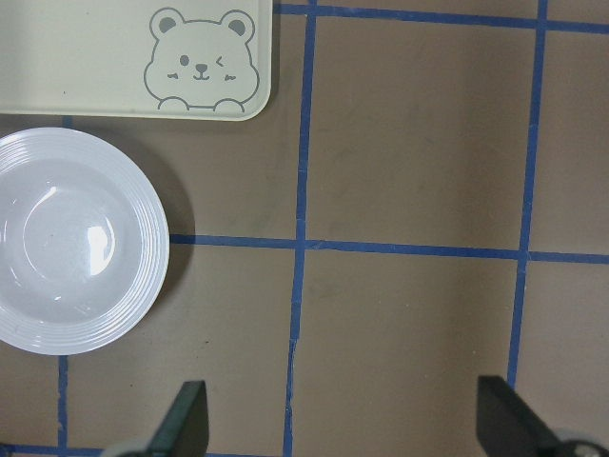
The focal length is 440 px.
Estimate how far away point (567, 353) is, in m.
0.48
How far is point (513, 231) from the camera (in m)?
0.47
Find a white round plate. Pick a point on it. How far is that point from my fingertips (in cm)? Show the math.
Where the fingertips would meet: at (340, 391), depth ≈ 16.0 cm
White round plate: at (86, 235), depth ≈ 45.6 cm
Forward = object depth - fingertip depth = 45.6 - 16.0 = 29.6 cm
Right of the fingertips ≈ -24.4 cm
Down from the fingertips ≈ -5.0 cm
Distance = √(forward² + right² + down²) = √(29.6² + (-24.4)² + (-5.0)²) = 38.7 cm
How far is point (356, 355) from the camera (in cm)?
47.7
